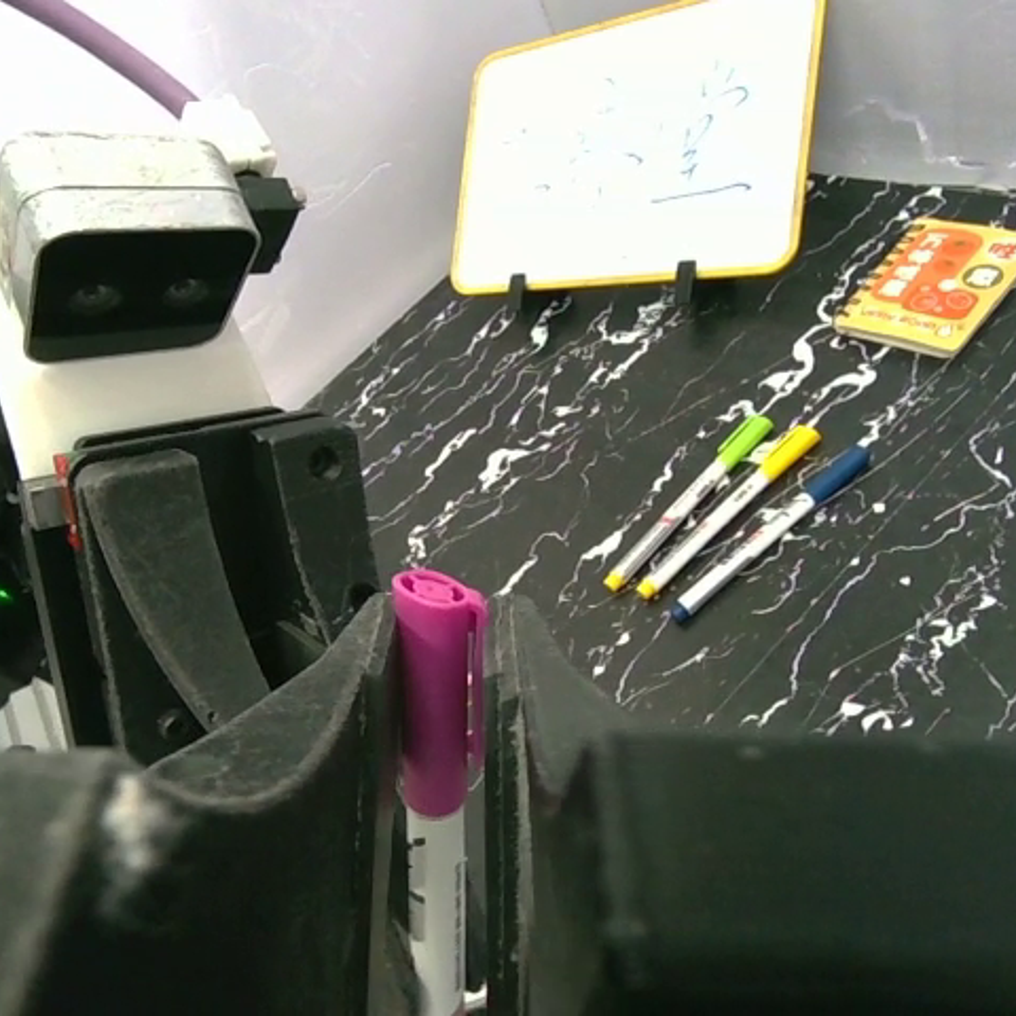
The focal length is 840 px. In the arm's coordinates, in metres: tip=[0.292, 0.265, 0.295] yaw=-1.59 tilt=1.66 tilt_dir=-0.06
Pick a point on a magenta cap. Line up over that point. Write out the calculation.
Magenta cap: at (439, 612)
Going straight down, the gripper lands at: (776, 1001)
Error right in the image ≈ 0.007 m (measured parallel to the ground, though from here the point appears left of the landing spot)
Error up in the image ≈ -0.015 m (measured parallel to the ground, though from here the point appears above the landing spot)
Image right, in the arm's axes = (cos(yaw), sin(yaw)) = (cos(-1.59), sin(-1.59)) = (-0.019, -1.000)
Image up, in the arm's axes = (-sin(yaw), cos(yaw)) = (1.000, -0.019)
Move = error right · image right + error up · image up = 0.007 · (-0.019, -1.000) + (-0.015) · (1.000, -0.019) = (-0.015, -0.007) m
Goal = tip + move = (0.292, 0.265) + (-0.015, -0.007) = (0.277, 0.258) m
Length of the move = √((-0.015)² + (-0.007)²) = 0.017 m
Already lined up (within 0.02 m)? 0.017 < 0.02, so yes
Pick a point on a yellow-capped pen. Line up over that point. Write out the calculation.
Yellow-capped pen: at (801, 439)
Going straight down, the gripper lands at: (776, 1001)
Error right in the image ≈ 0.090 m
Error up in the image ≈ 0.275 m
Image right, in the arm's axes = (cos(yaw), sin(yaw)) = (cos(-1.59), sin(-1.59)) = (-0.019, -1.000)
Image up, in the arm's axes = (-sin(yaw), cos(yaw)) = (1.000, -0.019)
Move = error right · image right + error up · image up = 0.090 · (-0.019, -1.000) + 0.275 · (1.000, -0.019) = (0.273, -0.095) m
Goal = tip + move = (0.292, 0.265) + (0.273, -0.095) = (0.565, 0.170) m
Length of the move = √(0.273² + (-0.095)²) = 0.289 m
Already lined up (within 0.02 m)? 0.289 ≥ 0.02, so no
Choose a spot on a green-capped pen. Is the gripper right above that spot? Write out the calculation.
Green-capped pen: at (750, 434)
Going straight down, the gripper lands at: (776, 1001)
Error right in the image ≈ 0.064 m (measured parallel to the ground, though from here the point appears left of the landing spot)
Error up in the image ≈ 0.293 m
Image right, in the arm's axes = (cos(yaw), sin(yaw)) = (cos(-1.59), sin(-1.59)) = (-0.019, -1.000)
Image up, in the arm's axes = (-sin(yaw), cos(yaw)) = (1.000, -0.019)
Move = error right · image right + error up · image up = 0.064 · (-0.019, -1.000) + 0.293 · (1.000, -0.019) = (0.292, -0.070) m
Goal = tip + move = (0.292, 0.265) + (0.292, -0.070) = (0.584, 0.195) m
Length of the move = √(0.292² + (-0.070)²) = 0.300 m
Lined up (within 0.02 m)? 0.300 ≥ 0.02, so no
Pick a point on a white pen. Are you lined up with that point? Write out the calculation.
White pen: at (854, 464)
Going straight down, the gripper lands at: (776, 1001)
Error right in the image ≈ 0.110 m
Error up in the image ≈ 0.245 m
Image right, in the arm's axes = (cos(yaw), sin(yaw)) = (cos(-1.59), sin(-1.59)) = (-0.019, -1.000)
Image up, in the arm's axes = (-sin(yaw), cos(yaw)) = (1.000, -0.019)
Move = error right · image right + error up · image up = 0.110 · (-0.019, -1.000) + 0.245 · (1.000, -0.019) = (0.243, -0.115) m
Goal = tip + move = (0.292, 0.265) + (0.243, -0.115) = (0.535, 0.150) m
Length of the move = √(0.243² + (-0.115)²) = 0.269 m
Lined up (within 0.02 m)? 0.269 ≥ 0.02, so no
